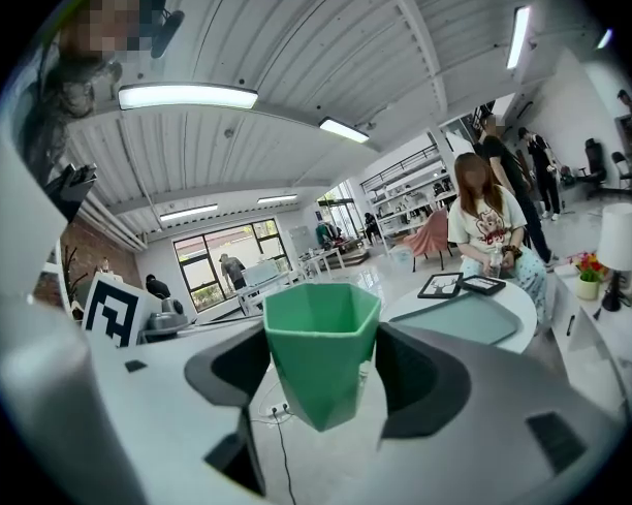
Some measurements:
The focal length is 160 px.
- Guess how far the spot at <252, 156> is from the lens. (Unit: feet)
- 7.9 ft.
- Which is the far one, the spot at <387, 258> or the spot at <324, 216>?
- The spot at <324, 216>.
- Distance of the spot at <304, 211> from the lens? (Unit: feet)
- 18.5 ft.
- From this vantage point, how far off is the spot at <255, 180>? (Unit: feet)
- 10.6 ft.
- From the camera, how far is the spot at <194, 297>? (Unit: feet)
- 12.3 ft.
